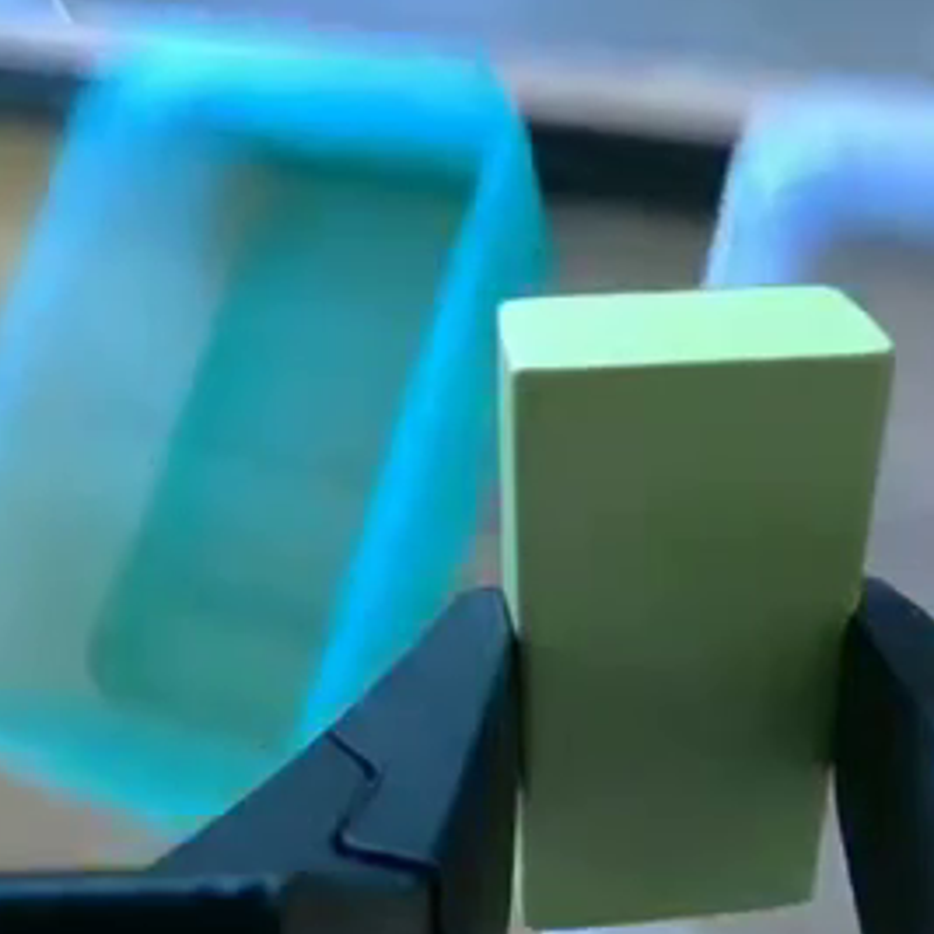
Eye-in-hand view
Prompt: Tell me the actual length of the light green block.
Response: Along its longest axis, the light green block measures 0.056 m.

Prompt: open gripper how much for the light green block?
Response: From the image, the width of the light green block is estimated at 0.028 m.

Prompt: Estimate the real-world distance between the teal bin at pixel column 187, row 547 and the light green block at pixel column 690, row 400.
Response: The vector from the teal bin at pixel column 187, row 547 to the light green block at pixel column 690, row 400 has a length of 0.282 m.

